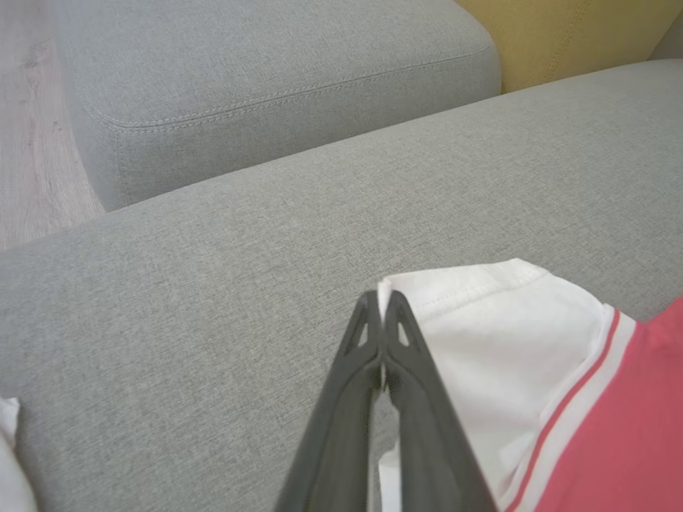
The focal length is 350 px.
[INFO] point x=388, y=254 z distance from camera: 20.8 centimeters
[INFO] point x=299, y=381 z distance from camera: 16.5 centimeters
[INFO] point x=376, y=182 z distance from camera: 25.3 centimeters
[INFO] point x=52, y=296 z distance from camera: 20.2 centimeters
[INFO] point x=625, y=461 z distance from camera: 13.7 centimeters
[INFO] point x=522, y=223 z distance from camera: 22.1 centimeters
